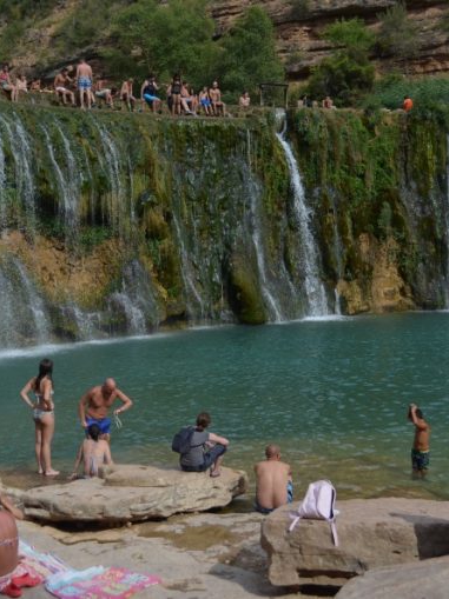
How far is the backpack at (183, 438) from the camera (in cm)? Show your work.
Endpoints: (187, 426), (179, 454)
Actual span ≈ 34.0 cm
Apparent span = √((187 - 179)² + (454 - 426)²) = 29 px
Focal length ≈ 850 px
Depth = focal length × actual span / apparent span = 850 × 34.0 / 29 = 996.6 cm
